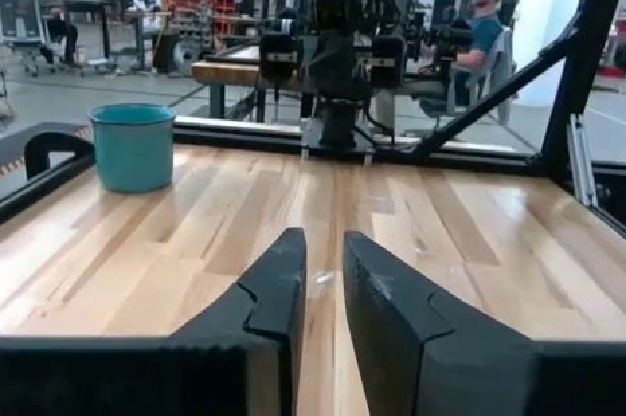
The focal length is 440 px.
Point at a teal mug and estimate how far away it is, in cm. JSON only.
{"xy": [132, 126], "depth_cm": 53.6}
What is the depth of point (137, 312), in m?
0.36
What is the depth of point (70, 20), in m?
5.12
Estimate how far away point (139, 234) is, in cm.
47.4
